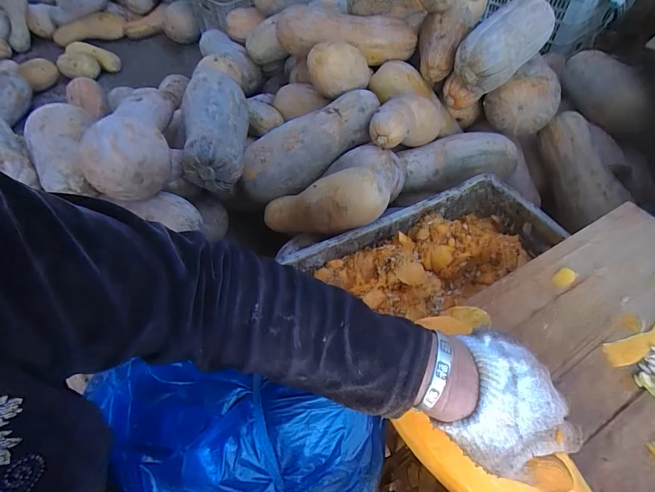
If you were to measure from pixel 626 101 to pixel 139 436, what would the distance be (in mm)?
1400

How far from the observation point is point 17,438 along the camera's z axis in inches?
7.92

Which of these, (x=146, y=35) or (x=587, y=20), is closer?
(x=587, y=20)

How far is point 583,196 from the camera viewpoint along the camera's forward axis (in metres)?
0.913

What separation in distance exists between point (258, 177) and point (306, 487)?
0.697 m

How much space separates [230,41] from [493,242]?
1.306 meters

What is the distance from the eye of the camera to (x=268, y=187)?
0.900 metres

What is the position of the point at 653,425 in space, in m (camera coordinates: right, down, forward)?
(0.360, 0.198, 0.390)

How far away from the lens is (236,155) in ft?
2.581

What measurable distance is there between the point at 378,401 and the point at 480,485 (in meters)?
0.111

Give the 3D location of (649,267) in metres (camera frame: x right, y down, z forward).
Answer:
(0.461, 0.031, 0.507)

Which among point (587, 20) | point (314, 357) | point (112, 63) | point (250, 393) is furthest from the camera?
point (112, 63)

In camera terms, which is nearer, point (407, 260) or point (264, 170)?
point (407, 260)

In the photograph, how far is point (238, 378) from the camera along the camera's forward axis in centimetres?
37.8

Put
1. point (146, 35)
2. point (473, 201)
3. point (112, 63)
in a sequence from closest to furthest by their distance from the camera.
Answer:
point (473, 201) < point (112, 63) < point (146, 35)

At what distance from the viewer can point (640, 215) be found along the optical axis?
1.839ft

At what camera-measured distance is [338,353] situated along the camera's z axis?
0.907ft

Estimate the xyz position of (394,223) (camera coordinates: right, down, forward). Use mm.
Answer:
(138, -47, 734)

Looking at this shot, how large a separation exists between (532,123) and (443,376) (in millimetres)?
898

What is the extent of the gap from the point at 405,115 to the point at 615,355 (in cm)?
57.6

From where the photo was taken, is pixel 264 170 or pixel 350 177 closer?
pixel 350 177

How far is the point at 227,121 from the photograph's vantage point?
0.837 m

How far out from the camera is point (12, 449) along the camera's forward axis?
7.87 inches
